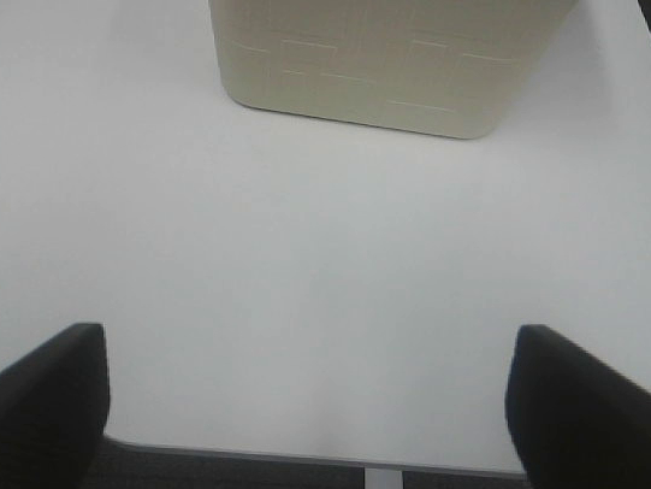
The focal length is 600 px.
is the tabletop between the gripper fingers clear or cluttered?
it's clear, with nothing sitting on it there.
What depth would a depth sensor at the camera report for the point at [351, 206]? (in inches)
Around 16.6 in
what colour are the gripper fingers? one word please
black
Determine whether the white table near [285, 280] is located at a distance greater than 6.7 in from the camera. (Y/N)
Y
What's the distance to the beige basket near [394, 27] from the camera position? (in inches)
Around 14.2 in
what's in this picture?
a beige basket-like container sits at the far side of a plain white table, with two dark gripper fingers showing at the bottom corners.
